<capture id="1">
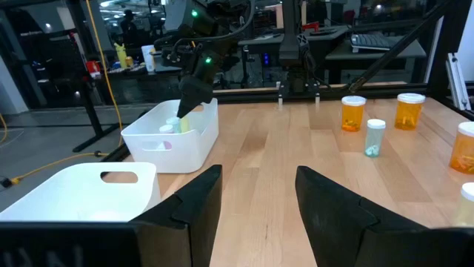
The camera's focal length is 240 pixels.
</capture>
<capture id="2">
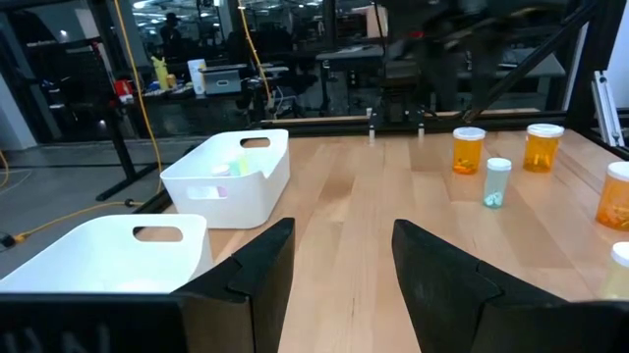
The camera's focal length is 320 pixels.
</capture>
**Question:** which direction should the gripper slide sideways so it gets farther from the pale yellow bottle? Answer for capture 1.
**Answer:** Left

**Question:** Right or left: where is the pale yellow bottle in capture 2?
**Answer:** Right

